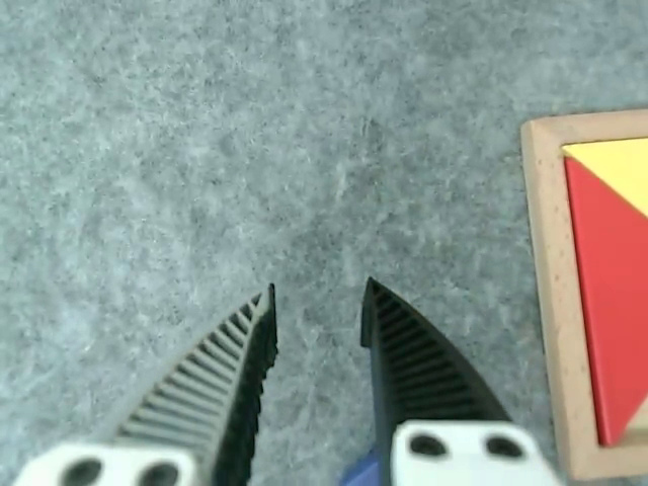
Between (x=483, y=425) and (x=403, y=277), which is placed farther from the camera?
(x=403, y=277)

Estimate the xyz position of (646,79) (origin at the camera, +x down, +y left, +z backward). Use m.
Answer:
(-0.055, -0.115, -0.159)

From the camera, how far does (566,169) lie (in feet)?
0.489

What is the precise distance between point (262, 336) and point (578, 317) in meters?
0.104

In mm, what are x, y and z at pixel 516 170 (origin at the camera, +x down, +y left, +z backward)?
(-23, -69, -157)

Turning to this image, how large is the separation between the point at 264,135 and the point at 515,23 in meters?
0.096

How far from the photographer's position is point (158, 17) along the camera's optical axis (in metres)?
0.162

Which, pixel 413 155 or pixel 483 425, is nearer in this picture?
pixel 483 425

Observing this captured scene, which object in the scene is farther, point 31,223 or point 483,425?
point 31,223

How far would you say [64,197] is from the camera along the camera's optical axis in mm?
156

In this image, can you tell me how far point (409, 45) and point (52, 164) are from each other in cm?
12.9

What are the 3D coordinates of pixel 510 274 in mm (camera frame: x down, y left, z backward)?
(12, -66, -155)

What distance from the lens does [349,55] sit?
161 mm

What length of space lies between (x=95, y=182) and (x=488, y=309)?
0.139m

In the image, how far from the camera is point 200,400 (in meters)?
0.087

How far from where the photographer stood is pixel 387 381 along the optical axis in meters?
0.092

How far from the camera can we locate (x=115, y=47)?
161 millimetres

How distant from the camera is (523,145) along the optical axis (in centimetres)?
15.6

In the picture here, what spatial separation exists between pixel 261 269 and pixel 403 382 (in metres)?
0.075

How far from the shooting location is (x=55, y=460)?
7.0 centimetres

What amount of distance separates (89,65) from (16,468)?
5.44 inches
